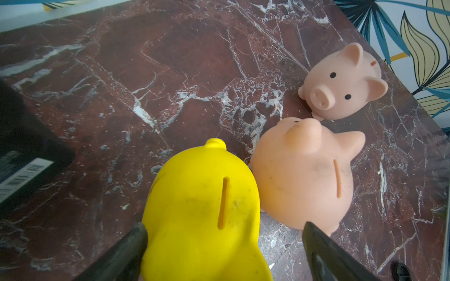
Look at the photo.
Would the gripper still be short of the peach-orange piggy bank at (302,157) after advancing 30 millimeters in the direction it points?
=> Yes.
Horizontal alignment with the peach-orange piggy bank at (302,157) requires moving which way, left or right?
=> Right.
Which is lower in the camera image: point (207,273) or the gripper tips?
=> Point (207,273).
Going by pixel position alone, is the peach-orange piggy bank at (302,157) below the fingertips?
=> No.
